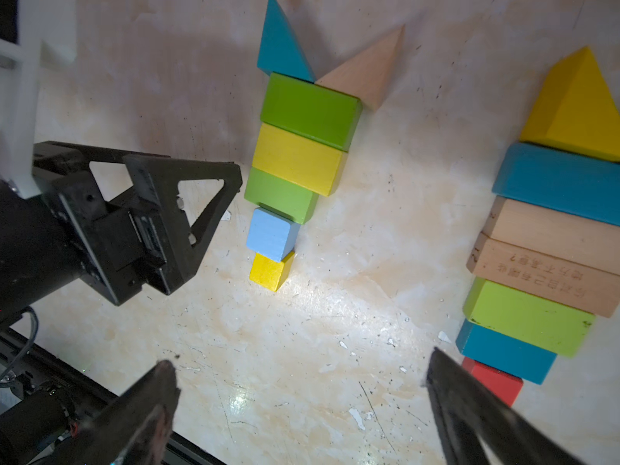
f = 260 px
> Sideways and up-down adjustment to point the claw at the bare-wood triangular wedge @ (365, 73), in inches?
right: 1.4 and up: 3.7
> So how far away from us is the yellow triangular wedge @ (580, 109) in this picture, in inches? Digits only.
5.2
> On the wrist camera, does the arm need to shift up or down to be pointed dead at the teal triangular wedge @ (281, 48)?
up
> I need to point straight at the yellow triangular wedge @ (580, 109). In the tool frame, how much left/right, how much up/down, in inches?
right: 5.5 and up: 3.0
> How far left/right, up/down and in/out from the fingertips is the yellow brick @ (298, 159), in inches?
left: 0.2, up: 1.8 and forward: 4.5
